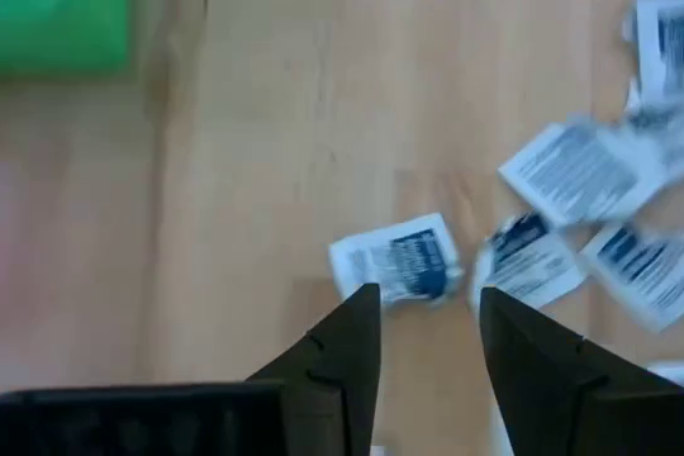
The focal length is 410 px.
Planning a pinch grasp on the white printed packet at (584,175): how wide is it?
A) 10cm B) 20cm C) 5cm D) 40cm
C)
